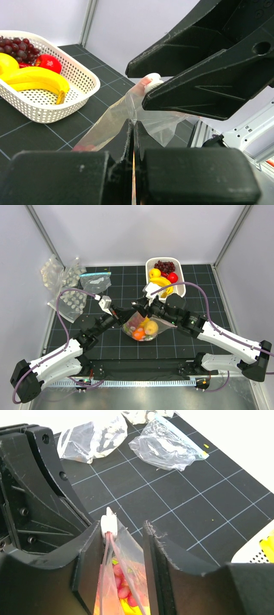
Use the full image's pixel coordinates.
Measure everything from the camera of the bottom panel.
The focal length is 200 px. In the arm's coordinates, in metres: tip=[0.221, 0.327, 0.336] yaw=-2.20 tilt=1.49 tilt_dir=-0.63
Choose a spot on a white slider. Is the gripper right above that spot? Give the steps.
White slider: at (110, 525)
Going straight down, the gripper lands at: (121, 526)
Error right in the picture ≈ -0.009 m
Error up in the picture ≈ -0.003 m
Picture right, in the arm's axes = (cos(yaw), sin(yaw)) = (cos(-2.20), sin(-2.20)) = (-0.589, -0.808)
Picture up, in the arm's axes = (-sin(yaw), cos(yaw)) = (0.808, -0.589)
Move = error right * picture right + error up * picture up = -0.009 * (-0.589, -0.808) + (-0.003) * (0.808, -0.589) = (0.003, 0.009) m
Target = tip + move = (0.221, 0.327) + (0.003, 0.009) = (0.224, 0.336) m
Distance to move = sqrt(0.003^2 + 0.009^2) = 0.009 m
Lined up (within 0.02 m)? 0.009 < 0.02, so yes
